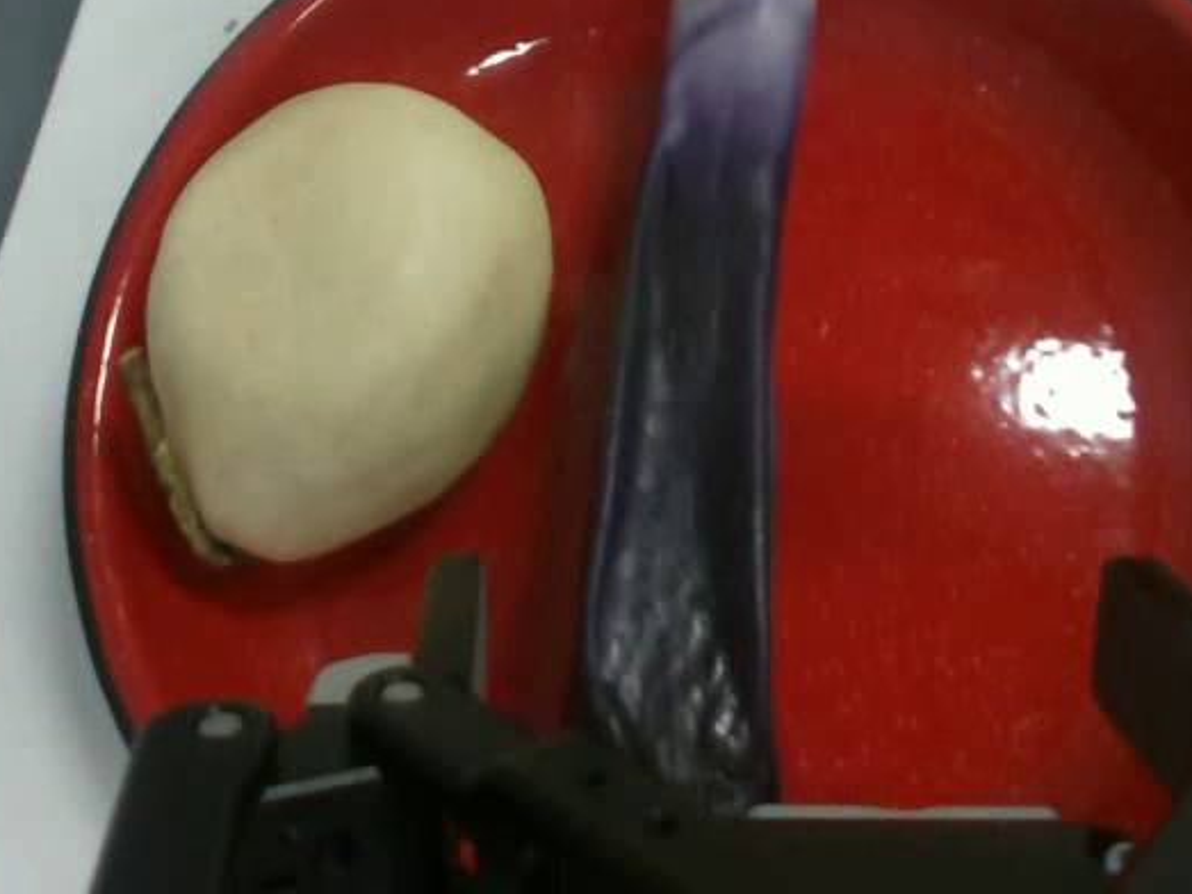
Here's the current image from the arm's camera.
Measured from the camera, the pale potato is 24.0 centimetres away.
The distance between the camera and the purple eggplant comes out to 25.0 centimetres.
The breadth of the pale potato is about 7.3 centimetres.
